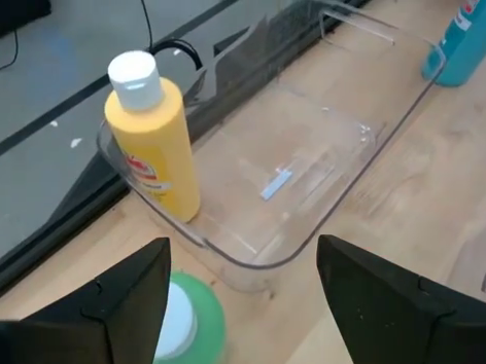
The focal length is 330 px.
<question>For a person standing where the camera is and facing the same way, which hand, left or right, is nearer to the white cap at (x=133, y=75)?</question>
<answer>left</answer>
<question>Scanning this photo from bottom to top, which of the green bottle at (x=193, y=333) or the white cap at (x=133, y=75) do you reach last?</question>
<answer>the white cap</answer>
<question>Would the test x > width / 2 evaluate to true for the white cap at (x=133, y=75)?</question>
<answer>no</answer>
